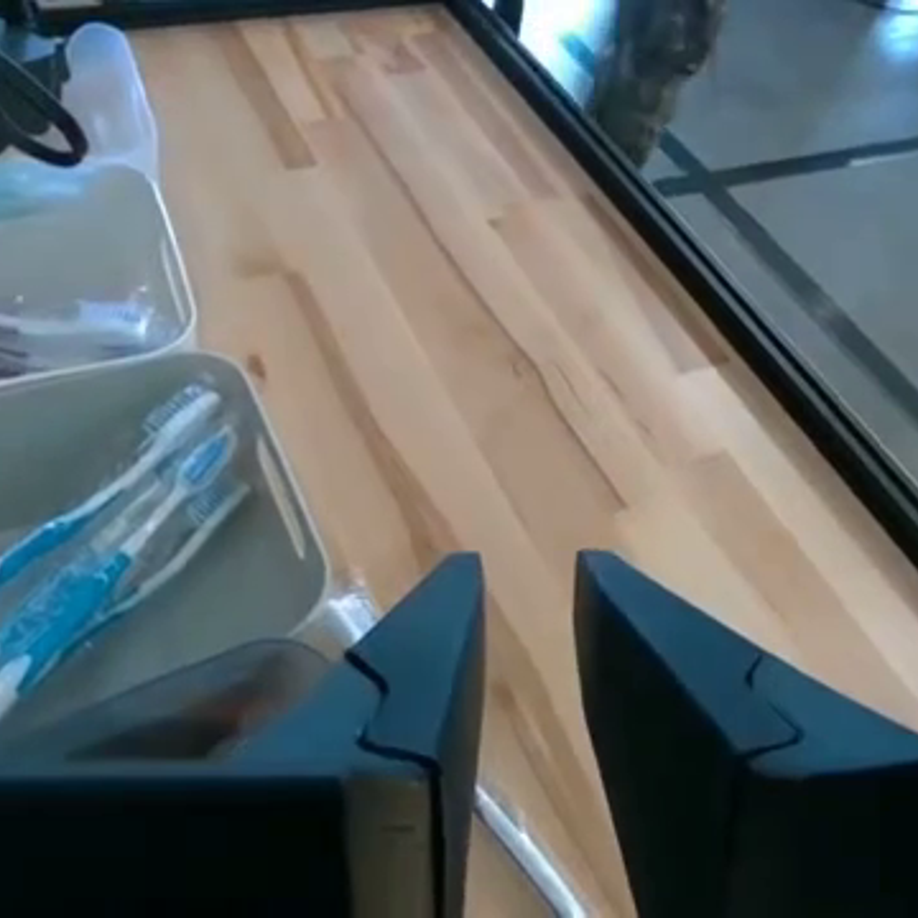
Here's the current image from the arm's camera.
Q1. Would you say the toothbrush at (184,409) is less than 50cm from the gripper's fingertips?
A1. yes

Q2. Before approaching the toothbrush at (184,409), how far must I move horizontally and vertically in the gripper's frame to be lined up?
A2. left 12.5cm and down 4.6cm

